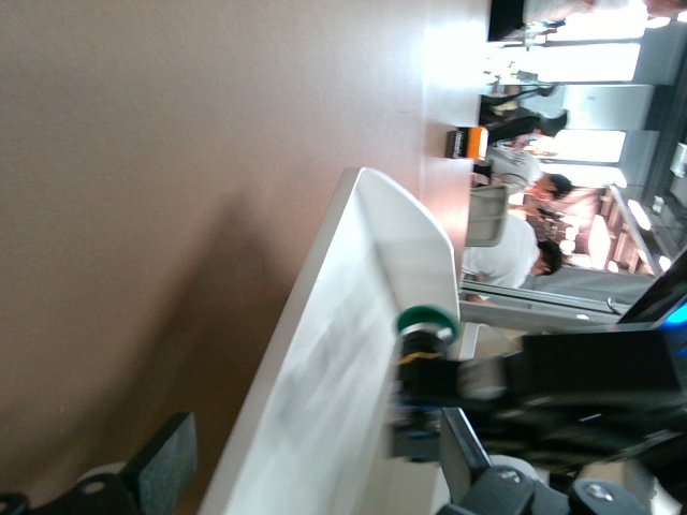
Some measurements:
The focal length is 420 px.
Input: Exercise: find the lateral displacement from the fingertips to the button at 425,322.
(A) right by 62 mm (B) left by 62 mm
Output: A
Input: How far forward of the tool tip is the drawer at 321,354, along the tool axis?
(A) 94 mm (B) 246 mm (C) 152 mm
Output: A
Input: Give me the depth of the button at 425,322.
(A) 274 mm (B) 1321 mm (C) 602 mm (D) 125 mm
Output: A
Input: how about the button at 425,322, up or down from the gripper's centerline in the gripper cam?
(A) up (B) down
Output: A
